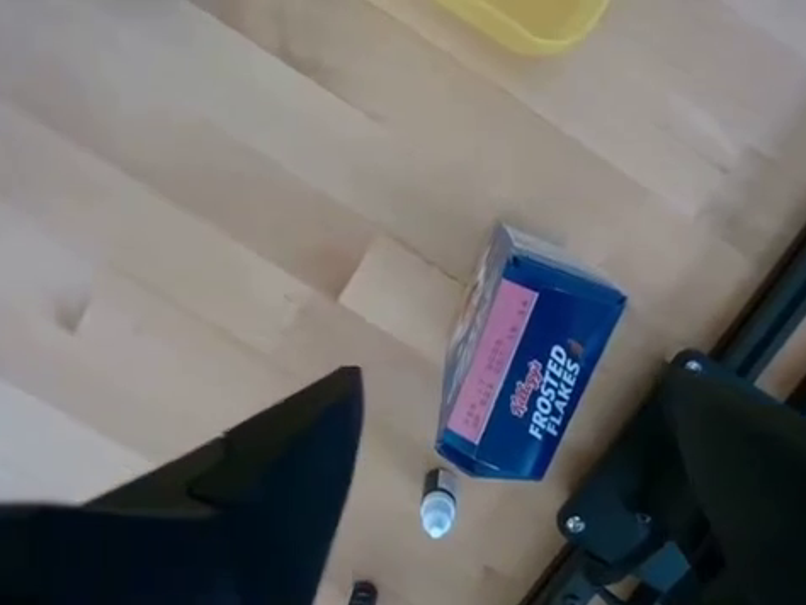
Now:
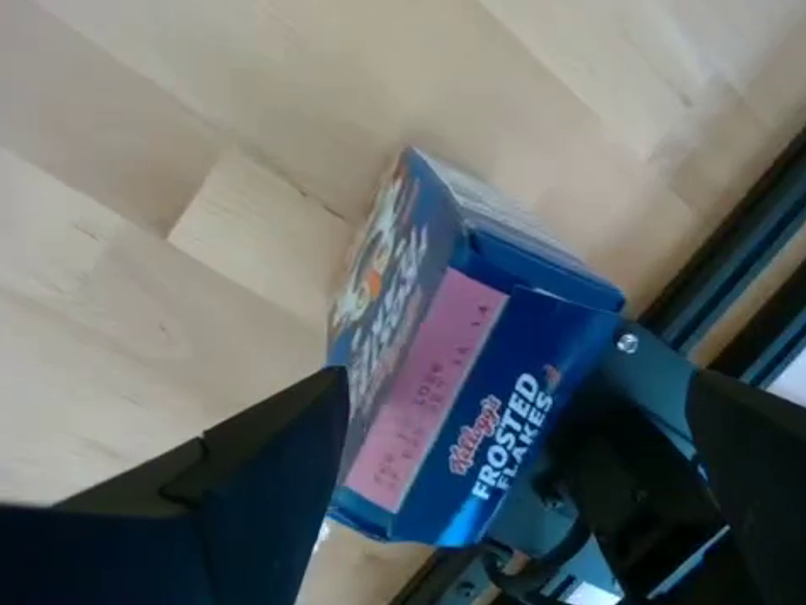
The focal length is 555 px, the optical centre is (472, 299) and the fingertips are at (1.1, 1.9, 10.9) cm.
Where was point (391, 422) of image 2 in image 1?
[472, 382]
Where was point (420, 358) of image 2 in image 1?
[488, 339]
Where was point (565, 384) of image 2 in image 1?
[594, 363]
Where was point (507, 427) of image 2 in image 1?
[548, 384]
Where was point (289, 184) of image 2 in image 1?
[419, 257]
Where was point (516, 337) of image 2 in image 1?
[547, 320]
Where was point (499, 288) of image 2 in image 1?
[532, 288]
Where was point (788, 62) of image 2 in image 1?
out of view
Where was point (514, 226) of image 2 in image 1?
[552, 258]
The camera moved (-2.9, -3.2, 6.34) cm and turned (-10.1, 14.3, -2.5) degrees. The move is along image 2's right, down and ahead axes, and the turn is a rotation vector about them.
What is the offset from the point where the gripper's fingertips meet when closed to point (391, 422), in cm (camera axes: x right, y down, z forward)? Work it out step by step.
In image 1: (472, 382)
Lens distortion: small
Corrected for the turn = (472, 382) rotated by (10.1, -14.3, 2.5) degrees = (329, 281)
Disparity in y = 281 − 422 = -141 px
Pixels from centre = 281 − 299 = -18 px
Depth = (focal length × move down − pixels from centre × move ahead) ÷ disparity = (555 × (-3.2) − (-18) × 6.34) ÷ (-141) = (-1776 − (-114.12)) ÷ (-141) = -1661.88 ÷ (-141) = 11.8 cm
Right of the camera = (x − centre x) × depth ÷ focal length = (391 − 472) × 11.8 ÷ 555 = -1.7 cm
Down from the camera = (y − centre y) × depth ÷ focal length = (422 − 299) × 11.8 ÷ 555 = 2.6 cm
From the fingertips = (right, down, depth) − fingertips = (-1.7, 2.6, 11.8) − (1.1, 1.9, 10.9) = (-2.8, 0.7, 0.9) cm
Between the fingers? maybe
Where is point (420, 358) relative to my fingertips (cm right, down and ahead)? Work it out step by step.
In image 1: (488, 339)
Lens distortion: small
Corrected for the turn = (488, 339) rotated by (10.1, -14.3, 2.5) degrees = (347, 238)
Disparity in y = 238 − 358 = -120 px
Pixels from centre = 238 − 299 = -61 px
Depth = (focal length × move down − pixels from centre × move ahead) ÷ disparity = (555 × (-3.2) − (-61) × 6.34) ÷ (-120) = (-1776 − (-386.74)) ÷ (-120) = -1389.26 ÷ (-120) = 11.6 cm
Right of the camera = (x − centre x) × depth ÷ focal length = (420 − 472) × 11.6 ÷ 555 = -1.1 cm
Down from the camera = (y − centre y) × depth ÷ focal length = (358 − 299) × 11.6 ÷ 555 = 1.2 cm
From the fingertips = (right, down, depth) − fingertips = (-1.1, 1.2, 11.6) − (1.1, 1.9, 10.9) = (-2.2, -0.7, 0.7) cm
Between the fingers? maybe
